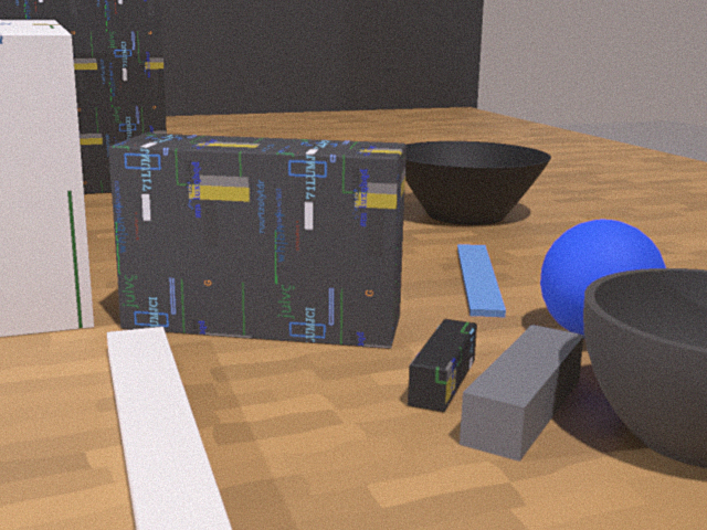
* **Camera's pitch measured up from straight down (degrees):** 73 degrees
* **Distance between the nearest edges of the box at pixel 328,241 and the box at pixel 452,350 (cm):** 2.3cm
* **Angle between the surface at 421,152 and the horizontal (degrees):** 60 degrees
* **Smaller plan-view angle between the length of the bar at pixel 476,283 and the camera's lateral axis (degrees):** 86 degrees
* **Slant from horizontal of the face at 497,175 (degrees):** 61 degrees
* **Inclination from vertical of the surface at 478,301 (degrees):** 90 degrees
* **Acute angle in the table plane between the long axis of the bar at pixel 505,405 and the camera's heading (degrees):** 29 degrees
